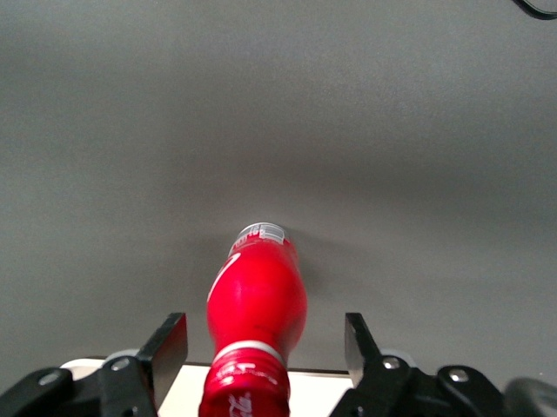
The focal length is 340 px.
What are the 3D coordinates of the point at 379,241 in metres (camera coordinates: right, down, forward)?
(0.080, 0.026, 0.276)

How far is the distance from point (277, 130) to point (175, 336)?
175 mm

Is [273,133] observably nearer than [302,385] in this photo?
Yes

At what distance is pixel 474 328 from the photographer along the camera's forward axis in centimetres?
28.8

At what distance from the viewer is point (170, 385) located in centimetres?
12.8

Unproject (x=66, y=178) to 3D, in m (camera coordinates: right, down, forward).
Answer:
(-0.168, -0.024, 0.259)

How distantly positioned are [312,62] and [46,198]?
234mm

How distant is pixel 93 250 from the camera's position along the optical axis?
0.27 meters

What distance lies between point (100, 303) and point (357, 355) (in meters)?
0.24

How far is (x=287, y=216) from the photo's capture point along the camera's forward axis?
27.0 cm

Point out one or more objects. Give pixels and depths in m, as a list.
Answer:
- coke bottle (255,301): 0.137 m

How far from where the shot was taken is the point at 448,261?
0.28 m

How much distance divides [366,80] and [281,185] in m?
0.11

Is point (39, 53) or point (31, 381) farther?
point (39, 53)

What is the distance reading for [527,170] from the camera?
0.28 meters

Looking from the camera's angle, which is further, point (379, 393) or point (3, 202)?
point (3, 202)

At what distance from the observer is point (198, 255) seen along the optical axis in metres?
0.27

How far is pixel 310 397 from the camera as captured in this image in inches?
11.26
